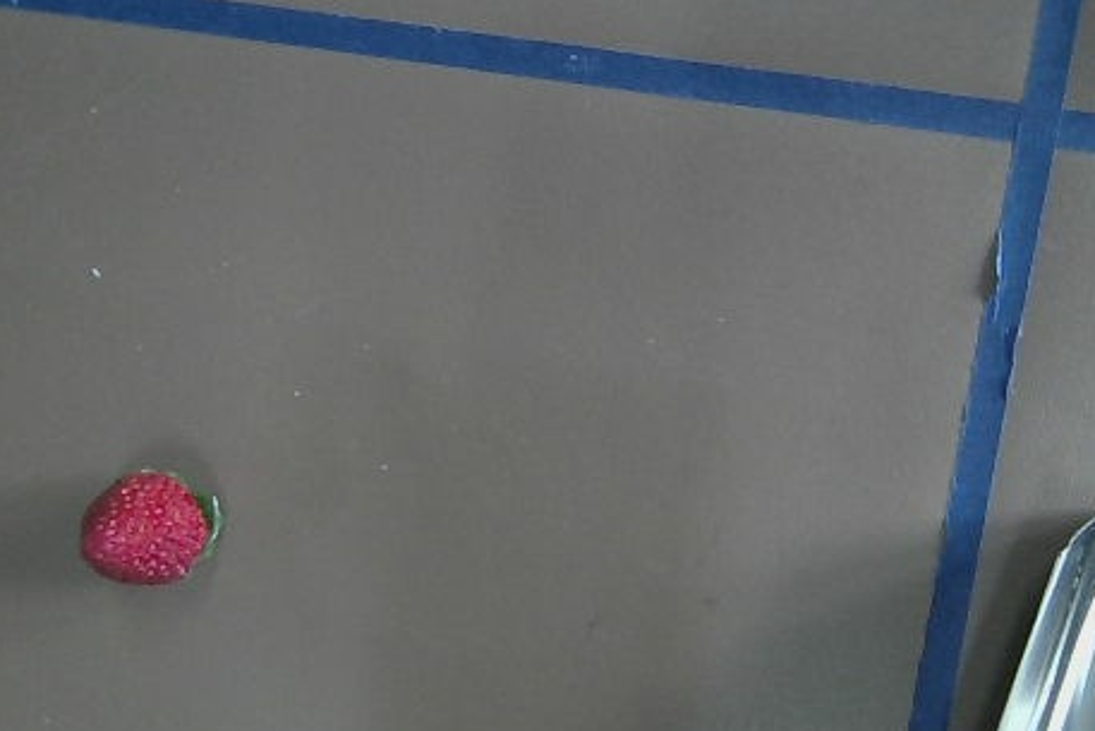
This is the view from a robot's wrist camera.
If this image were displayed mirrored, would the strawberry seen at [147, 530] show up on the right or left half?

right

For the strawberry seen at [147, 530] to be kept by the crop, which half of the frame should be trimmed off, left or right?

right

